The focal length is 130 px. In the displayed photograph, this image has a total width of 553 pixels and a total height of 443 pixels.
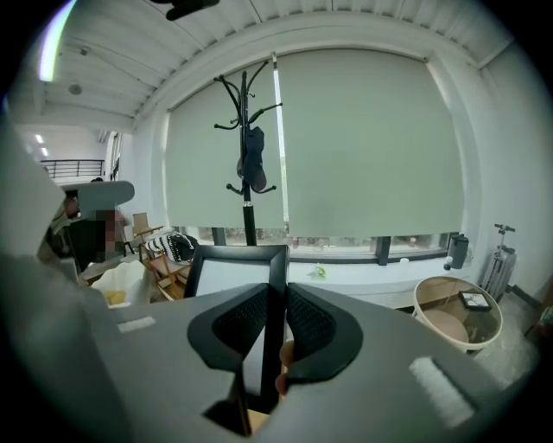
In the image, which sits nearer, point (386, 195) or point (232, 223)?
point (386, 195)

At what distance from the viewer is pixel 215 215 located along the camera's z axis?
4.271ft

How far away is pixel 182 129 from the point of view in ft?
4.230

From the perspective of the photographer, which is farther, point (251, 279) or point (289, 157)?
point (289, 157)

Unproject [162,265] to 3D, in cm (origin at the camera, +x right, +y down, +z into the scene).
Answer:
(-117.3, 46.8, 100.4)

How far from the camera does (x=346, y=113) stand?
30.84 inches

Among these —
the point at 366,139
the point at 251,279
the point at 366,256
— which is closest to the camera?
the point at 251,279

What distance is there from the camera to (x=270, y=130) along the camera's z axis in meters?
0.989

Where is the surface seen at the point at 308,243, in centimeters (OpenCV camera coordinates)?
(28.9, 24.6, 125.3)

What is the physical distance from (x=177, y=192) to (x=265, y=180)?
4.933 ft

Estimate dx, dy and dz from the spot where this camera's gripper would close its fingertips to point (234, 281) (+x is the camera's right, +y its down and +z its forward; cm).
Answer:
(-3.7, 0.9, 1.2)

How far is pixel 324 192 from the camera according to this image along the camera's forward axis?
37.29 inches

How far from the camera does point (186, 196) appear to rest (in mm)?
1405

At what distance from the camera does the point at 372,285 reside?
744mm

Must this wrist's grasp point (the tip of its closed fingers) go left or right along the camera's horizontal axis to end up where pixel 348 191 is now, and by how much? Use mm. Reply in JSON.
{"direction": "right", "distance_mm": 528}

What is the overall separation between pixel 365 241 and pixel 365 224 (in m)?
0.305

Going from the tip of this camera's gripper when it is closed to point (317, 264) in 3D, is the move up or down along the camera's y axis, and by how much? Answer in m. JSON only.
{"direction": "down", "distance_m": 0.336}

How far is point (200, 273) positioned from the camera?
0.126m

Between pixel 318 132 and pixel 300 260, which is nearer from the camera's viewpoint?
pixel 318 132

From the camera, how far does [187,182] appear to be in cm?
136.0

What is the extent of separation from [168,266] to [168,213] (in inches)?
40.26

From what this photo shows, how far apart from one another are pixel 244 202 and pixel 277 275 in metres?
0.515

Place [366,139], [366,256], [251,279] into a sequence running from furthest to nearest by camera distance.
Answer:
1. [366,256]
2. [366,139]
3. [251,279]

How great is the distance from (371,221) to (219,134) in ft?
5.309

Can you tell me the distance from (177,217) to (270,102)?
177.2 centimetres

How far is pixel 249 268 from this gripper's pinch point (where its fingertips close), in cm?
2.6

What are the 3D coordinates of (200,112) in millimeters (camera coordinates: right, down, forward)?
(-958, -1297, 1171)
